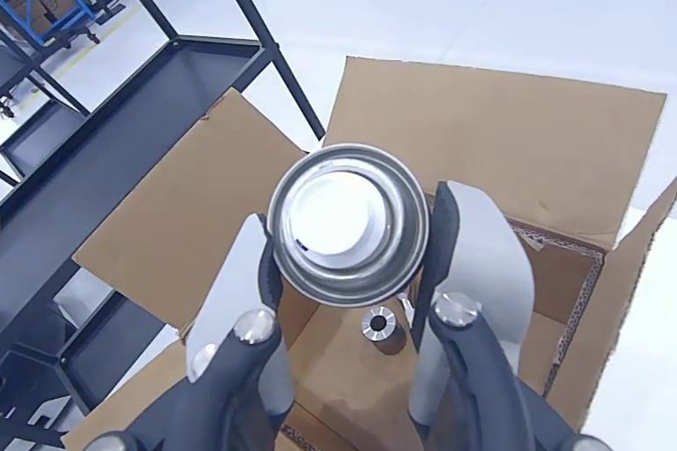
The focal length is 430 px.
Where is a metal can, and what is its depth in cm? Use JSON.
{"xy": [347, 219], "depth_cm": 10.1}
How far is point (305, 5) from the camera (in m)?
2.541
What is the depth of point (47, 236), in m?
0.676
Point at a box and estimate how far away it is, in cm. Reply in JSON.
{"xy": [555, 151], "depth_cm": 32.6}
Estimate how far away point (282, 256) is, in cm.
10.5
